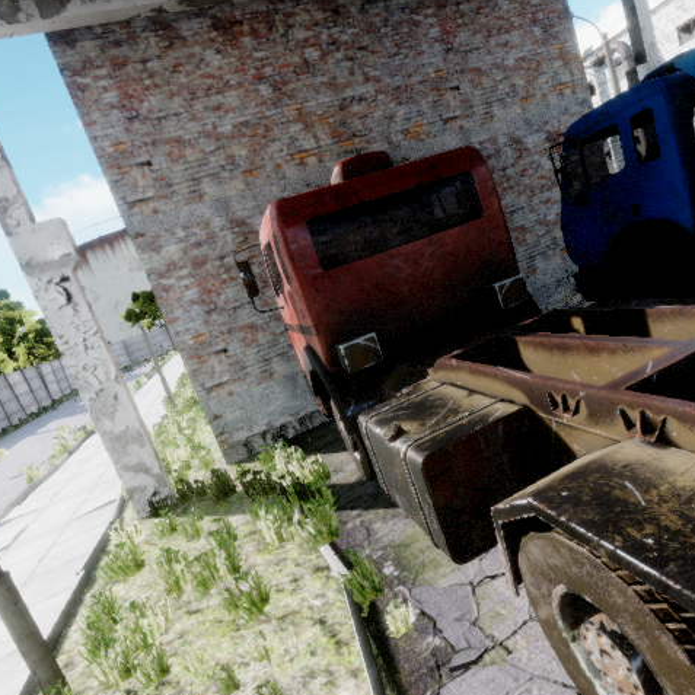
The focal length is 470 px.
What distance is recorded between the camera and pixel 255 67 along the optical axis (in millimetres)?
8674

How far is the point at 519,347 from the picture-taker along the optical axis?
4.08 metres

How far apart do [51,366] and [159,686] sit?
47.8 m

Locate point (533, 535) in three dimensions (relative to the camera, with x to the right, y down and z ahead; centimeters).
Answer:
(94, 95, 231)

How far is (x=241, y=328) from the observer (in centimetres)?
891

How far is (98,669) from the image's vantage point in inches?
178

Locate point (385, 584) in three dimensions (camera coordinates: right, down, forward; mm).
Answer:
(345, 2103, 4137)

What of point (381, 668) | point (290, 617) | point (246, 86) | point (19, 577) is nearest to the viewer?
point (381, 668)

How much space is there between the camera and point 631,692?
199cm

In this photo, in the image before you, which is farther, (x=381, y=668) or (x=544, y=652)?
(x=381, y=668)

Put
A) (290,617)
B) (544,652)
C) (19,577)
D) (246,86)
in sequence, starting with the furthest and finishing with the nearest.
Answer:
1. (246,86)
2. (19,577)
3. (290,617)
4. (544,652)

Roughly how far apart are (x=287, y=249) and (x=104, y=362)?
4.22m

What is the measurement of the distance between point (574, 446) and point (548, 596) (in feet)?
2.86

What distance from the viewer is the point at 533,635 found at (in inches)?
122

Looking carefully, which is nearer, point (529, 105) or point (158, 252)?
point (158, 252)

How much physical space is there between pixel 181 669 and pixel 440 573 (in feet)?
7.72

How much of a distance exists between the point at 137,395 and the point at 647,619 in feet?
91.4

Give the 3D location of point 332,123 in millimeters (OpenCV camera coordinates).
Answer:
(-266, -4389, 9108)

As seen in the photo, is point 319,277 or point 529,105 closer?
point 319,277

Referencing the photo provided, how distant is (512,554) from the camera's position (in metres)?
2.69

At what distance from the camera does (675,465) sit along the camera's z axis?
1.96 m

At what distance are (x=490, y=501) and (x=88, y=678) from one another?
4.11 metres

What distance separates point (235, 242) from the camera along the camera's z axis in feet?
28.8
